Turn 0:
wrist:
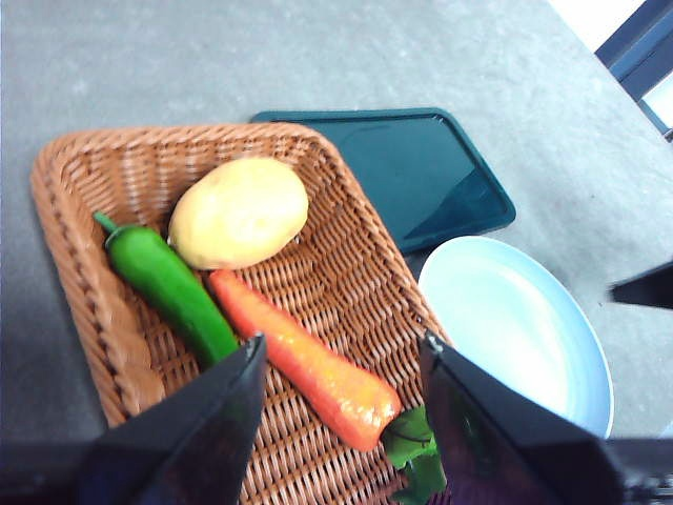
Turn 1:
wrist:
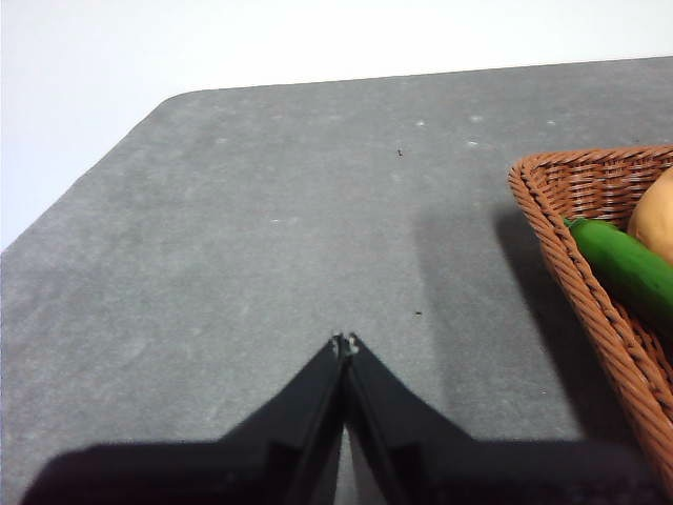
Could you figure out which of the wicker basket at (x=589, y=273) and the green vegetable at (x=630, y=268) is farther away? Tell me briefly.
The green vegetable, I'd say.
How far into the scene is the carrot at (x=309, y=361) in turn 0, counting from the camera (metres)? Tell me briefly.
The carrot at (x=309, y=361) in turn 0 sits about 0.276 meters away.
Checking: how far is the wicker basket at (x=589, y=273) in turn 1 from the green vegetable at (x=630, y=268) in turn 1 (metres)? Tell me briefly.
Somewhere around 0.057 meters.
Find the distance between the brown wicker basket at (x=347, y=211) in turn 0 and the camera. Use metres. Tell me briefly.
About 0.342 meters.
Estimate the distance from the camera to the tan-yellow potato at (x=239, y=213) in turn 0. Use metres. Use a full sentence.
The camera is 0.279 meters from the tan-yellow potato at (x=239, y=213) in turn 0.
